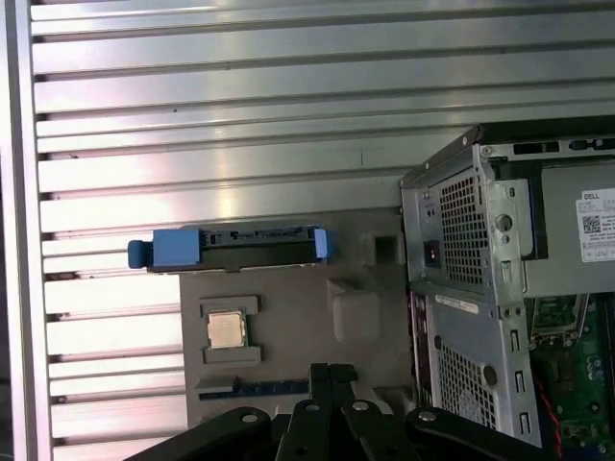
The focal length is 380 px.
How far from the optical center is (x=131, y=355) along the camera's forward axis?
371 millimetres

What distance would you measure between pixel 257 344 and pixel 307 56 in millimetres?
292

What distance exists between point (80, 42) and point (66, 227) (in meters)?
0.188

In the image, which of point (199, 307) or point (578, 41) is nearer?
point (199, 307)

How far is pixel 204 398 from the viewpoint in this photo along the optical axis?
13.35 inches

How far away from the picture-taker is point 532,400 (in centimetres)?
20.5

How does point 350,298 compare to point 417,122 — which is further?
point 417,122

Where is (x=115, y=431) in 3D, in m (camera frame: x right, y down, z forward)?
(-0.184, 0.191, 0.367)

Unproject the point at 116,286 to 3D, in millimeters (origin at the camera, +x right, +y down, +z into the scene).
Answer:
(-185, 51, 373)

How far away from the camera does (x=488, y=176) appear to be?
211mm

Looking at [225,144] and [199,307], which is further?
[225,144]

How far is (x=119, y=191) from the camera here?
1.243 feet

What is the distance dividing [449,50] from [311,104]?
0.155 meters

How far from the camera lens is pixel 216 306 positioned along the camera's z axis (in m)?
0.357

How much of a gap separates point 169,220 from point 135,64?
6.39 inches

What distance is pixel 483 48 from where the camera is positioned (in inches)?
15.42

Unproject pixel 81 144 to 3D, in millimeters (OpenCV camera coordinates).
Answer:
(-224, -91, 378)

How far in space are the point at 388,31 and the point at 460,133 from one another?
12.8cm

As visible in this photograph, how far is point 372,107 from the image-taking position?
1.266 feet

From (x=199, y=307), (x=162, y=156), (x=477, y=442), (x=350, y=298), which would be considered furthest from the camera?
(x=162, y=156)

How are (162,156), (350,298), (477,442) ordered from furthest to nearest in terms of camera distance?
(162,156) > (350,298) > (477,442)

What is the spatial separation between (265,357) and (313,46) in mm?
314

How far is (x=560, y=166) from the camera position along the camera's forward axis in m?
0.224
